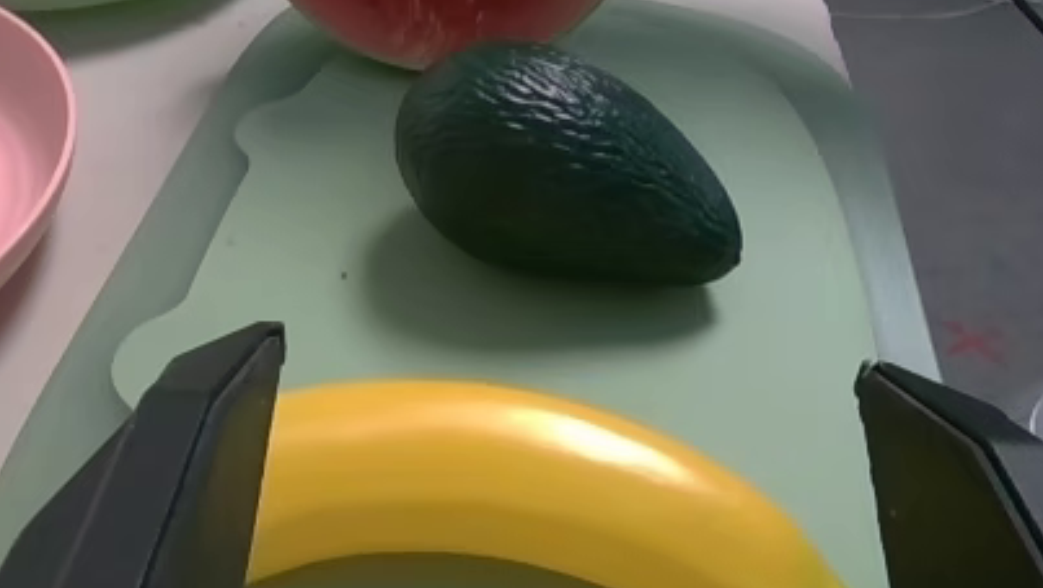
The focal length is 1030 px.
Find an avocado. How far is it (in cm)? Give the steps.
Location: (534, 159)
Endpoints: (561, 275), (580, 61)
Span in the image = √((580 − 561)² + (275 − 61)²) = 215 px
Actual span ≈ 5.3 cm
Depth = focal length × actual span / span in the image = 1030 × 5.3 / 215 = 25.4 cm
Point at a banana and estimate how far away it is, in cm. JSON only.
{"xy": [477, 470], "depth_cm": 18.4}
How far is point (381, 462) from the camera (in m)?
0.18
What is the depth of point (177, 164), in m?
0.30
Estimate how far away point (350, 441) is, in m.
0.18
